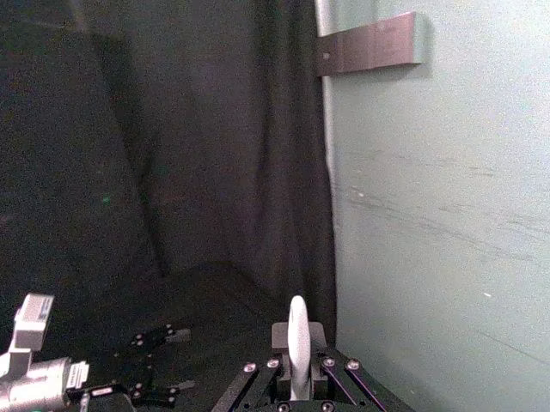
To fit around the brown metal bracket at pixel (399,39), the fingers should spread 8.2 cm.
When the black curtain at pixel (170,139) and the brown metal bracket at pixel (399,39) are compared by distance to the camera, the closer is the brown metal bracket.
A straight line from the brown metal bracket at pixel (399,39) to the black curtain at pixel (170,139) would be 54.1 cm long.
